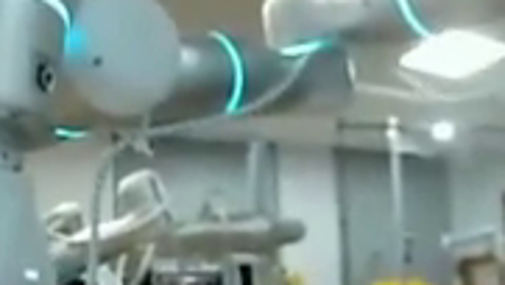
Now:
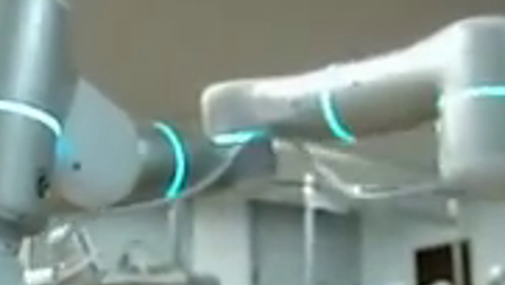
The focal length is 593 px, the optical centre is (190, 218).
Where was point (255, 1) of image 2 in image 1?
out of view
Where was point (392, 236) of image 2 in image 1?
[480, 179]
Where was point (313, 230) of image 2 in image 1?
[400, 176]
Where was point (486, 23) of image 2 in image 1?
out of view
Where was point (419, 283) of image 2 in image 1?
out of view
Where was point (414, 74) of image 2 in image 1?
out of view
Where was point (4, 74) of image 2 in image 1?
out of view
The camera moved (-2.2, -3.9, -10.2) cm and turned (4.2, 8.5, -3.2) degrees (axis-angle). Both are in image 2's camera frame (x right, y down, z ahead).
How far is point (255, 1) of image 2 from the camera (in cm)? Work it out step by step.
Match in image 1: out of view, so can't triangulate
Depth ≈ 283.8 cm
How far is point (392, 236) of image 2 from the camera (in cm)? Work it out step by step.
Match in image 1: (480, 179)
Lens distortion: too large to triangulate
Depth ≈ 529.7 cm
